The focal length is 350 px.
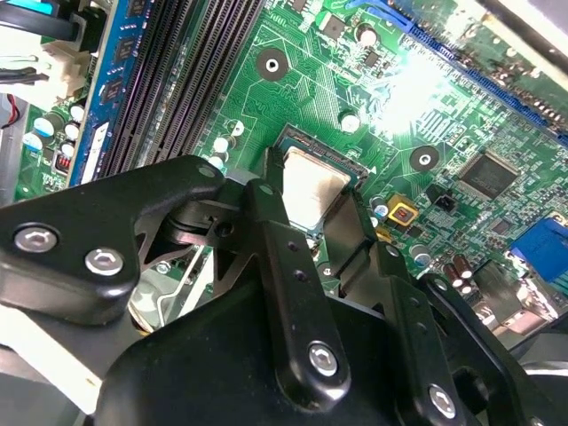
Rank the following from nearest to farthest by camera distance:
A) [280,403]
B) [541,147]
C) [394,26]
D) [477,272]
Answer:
[280,403] → [394,26] → [541,147] → [477,272]

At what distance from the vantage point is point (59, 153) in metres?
0.15

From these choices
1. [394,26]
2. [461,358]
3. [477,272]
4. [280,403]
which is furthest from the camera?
[477,272]

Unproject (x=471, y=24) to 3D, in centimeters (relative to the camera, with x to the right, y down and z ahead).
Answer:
(3.7, -3.6, 6.7)

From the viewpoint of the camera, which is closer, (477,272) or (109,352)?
(109,352)

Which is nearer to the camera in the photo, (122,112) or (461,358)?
(461,358)

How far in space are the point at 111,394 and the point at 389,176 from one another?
0.14m

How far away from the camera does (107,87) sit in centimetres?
11.6

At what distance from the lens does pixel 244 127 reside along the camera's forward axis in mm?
148

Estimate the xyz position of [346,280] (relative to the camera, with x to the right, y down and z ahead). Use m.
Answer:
(0.024, 0.027, 0.132)

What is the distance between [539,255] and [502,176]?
0.04 metres

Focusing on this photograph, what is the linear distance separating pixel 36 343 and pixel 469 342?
109 millimetres

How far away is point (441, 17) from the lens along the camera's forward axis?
0.263 ft

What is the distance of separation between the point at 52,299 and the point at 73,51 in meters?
0.10

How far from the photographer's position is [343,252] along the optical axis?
138 millimetres

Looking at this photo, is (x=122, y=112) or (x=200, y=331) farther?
(x=122, y=112)

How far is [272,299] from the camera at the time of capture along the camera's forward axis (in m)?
0.08

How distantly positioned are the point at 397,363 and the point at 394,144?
9.7cm

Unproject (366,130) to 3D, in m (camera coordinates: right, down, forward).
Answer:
(0.035, -0.033, 0.147)

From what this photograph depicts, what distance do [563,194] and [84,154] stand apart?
0.20 metres

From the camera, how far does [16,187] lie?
0.17 metres

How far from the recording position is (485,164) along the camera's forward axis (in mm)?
152

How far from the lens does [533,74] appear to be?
7.0 cm
